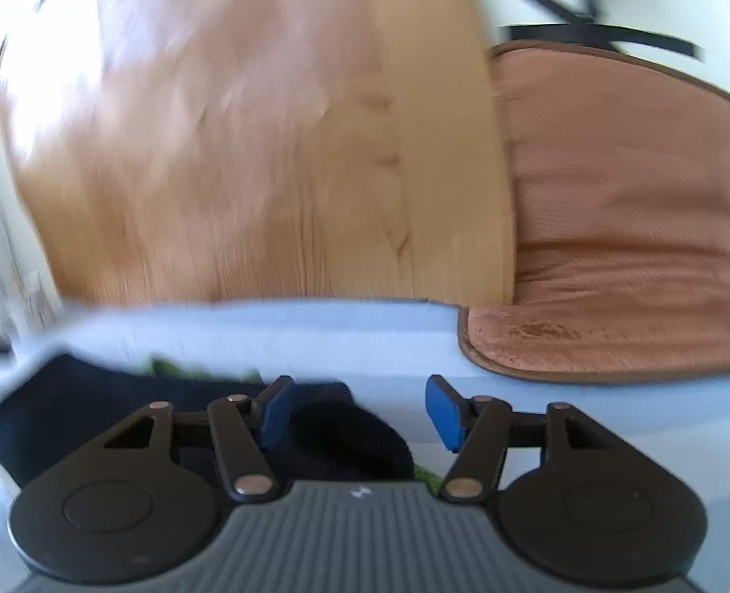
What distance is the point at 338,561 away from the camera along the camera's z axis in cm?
4.0

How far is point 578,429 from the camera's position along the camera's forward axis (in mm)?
74

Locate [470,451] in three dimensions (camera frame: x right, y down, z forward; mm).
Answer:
(23, 33, 69)

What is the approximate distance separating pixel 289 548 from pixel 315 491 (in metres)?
0.015

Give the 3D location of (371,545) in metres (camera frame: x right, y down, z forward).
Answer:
(0.001, 0.037, 0.044)

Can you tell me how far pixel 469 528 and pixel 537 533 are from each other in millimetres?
12

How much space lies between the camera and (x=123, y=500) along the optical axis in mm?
45

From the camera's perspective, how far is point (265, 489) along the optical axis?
0.056 m

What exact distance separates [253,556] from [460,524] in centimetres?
3.3

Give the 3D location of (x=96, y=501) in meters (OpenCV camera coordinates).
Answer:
(-0.049, 0.037, 0.042)

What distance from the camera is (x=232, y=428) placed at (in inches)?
3.05

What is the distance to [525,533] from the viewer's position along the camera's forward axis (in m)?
0.043

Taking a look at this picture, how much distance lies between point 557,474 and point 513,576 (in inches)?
1.04

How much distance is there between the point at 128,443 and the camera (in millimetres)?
68

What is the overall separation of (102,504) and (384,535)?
0.051m

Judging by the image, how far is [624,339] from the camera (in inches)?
8.79

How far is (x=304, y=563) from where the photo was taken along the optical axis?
39 mm

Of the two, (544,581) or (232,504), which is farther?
(232,504)
